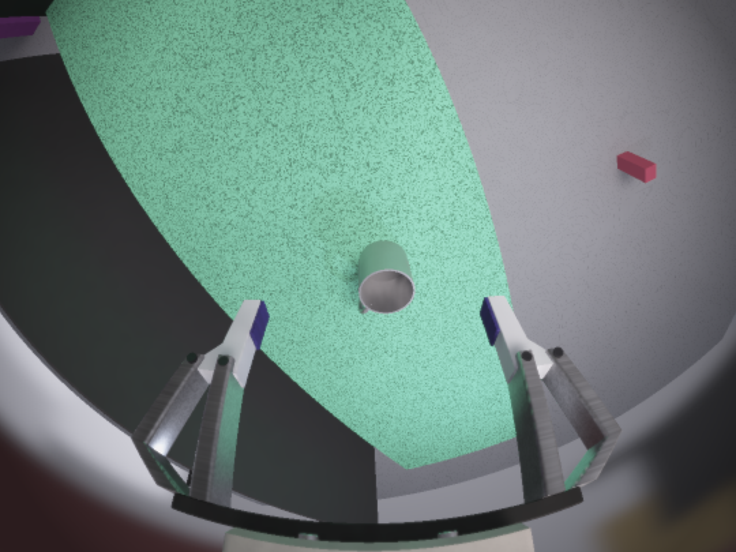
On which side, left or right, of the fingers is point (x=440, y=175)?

right

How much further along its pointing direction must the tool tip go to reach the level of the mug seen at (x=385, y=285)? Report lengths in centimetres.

33.3

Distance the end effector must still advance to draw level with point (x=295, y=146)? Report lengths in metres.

0.364

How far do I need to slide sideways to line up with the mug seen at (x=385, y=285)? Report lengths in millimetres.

24 to the right

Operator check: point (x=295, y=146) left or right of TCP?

left

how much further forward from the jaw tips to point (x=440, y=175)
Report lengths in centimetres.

36.8

